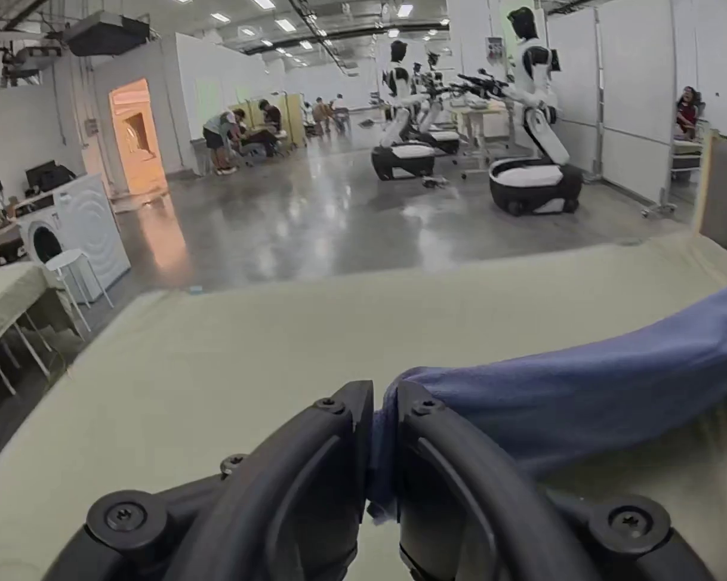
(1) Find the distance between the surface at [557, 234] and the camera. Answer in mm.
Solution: The surface at [557, 234] sits about 2018 millimetres away.
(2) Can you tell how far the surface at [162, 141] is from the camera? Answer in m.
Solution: 5.946 metres or so.
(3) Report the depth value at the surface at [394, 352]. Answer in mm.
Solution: Estimated at 662 millimetres.
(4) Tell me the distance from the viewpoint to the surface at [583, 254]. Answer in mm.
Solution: Approximately 863 millimetres.
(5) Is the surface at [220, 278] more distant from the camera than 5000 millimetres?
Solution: no
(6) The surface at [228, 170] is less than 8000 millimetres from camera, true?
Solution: yes
